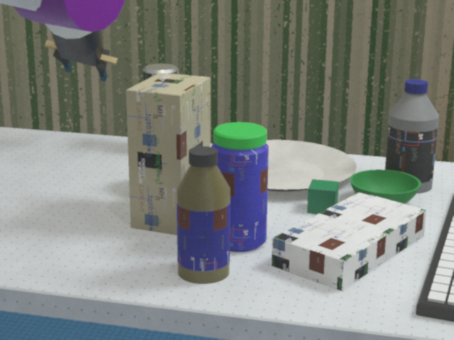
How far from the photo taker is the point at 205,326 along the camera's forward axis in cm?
85.0

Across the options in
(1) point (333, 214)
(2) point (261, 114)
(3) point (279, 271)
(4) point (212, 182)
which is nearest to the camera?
(4) point (212, 182)

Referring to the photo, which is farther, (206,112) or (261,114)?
(261,114)

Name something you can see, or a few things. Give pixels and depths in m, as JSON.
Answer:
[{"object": "box", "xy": [347, 239], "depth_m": 0.925}, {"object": "jar", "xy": [245, 181], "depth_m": 0.940}]

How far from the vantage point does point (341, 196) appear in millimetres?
1141

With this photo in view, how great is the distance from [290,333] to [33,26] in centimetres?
267.0

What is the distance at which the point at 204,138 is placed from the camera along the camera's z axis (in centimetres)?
104.8

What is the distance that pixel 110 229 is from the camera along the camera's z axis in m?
1.034

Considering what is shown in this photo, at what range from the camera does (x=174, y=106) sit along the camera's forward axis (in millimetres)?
964

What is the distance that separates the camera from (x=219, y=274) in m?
0.903

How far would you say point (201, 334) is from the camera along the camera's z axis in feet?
2.804

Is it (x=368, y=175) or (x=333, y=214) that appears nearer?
(x=333, y=214)

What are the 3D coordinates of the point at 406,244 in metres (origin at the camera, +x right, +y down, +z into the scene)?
(0.206, 0.086, 0.984)

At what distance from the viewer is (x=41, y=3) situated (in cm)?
103.7

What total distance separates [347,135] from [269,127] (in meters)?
0.349

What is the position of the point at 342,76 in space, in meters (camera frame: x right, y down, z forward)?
(0.487, -0.395, 3.588)

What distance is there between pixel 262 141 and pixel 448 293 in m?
0.254

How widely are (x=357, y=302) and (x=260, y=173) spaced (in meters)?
0.181
